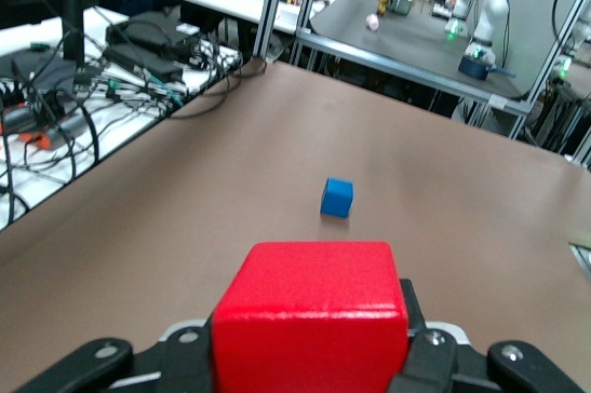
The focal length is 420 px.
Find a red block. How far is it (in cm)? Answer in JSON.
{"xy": [309, 320], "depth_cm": 10.4}
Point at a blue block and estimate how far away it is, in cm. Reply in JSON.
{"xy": [338, 193], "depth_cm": 74.7}
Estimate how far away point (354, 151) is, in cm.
103.5
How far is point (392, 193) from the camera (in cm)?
90.5
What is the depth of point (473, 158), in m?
1.235
